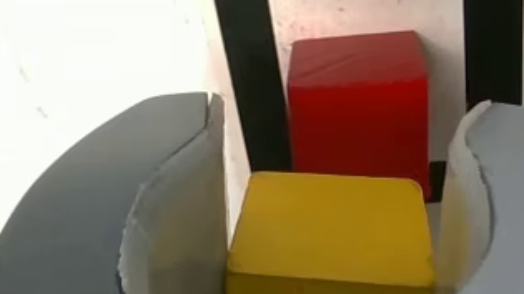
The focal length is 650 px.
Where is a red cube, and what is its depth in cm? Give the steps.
Position in the image: (358, 100)
Opposite edges: (288, 112), (428, 112)
Span in pixels = 428 - 288 = 140 px
Real span ≈ 3.9 cm
Distance = focal length · real span / span in pixels = 650 · 3.9 / 140 = 18.1 cm
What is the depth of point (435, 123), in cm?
22.8
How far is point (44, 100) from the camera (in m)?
0.248
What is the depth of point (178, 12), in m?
0.222
